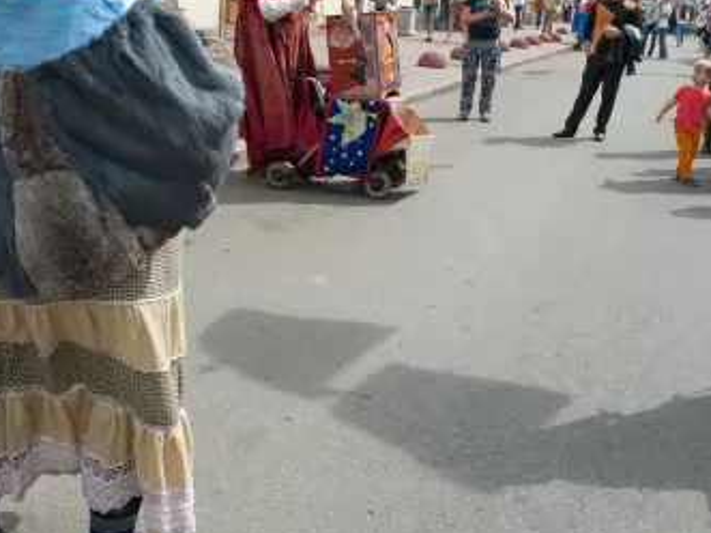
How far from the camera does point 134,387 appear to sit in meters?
2.15

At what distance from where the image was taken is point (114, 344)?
2.11m

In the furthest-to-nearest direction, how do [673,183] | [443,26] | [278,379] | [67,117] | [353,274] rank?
[443,26]
[673,183]
[353,274]
[278,379]
[67,117]

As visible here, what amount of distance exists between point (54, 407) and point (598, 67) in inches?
332

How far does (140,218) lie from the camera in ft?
6.39

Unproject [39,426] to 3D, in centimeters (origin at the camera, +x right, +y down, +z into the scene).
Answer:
(-74, 37, 230)

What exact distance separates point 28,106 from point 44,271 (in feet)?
1.07

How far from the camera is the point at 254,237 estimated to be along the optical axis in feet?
18.9

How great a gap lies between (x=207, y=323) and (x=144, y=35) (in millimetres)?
2576

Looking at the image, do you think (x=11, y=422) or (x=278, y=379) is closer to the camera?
(x=11, y=422)

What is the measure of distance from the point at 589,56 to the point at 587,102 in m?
0.47

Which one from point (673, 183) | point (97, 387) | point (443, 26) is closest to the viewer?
point (97, 387)

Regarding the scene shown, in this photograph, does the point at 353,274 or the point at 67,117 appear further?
the point at 353,274

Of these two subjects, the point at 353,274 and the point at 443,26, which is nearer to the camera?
the point at 353,274

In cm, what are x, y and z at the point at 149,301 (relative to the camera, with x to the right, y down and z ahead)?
(-45, 7, 211)

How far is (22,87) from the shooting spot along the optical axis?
72.9 inches

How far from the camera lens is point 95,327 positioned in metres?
2.13

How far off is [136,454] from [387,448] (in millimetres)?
1229

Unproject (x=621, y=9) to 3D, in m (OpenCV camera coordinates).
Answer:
(2.69, -2.59, 9.41)

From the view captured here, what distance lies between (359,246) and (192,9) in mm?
11891

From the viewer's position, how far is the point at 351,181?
7467 mm

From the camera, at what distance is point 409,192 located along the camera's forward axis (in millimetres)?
7140

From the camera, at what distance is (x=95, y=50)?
1.83m
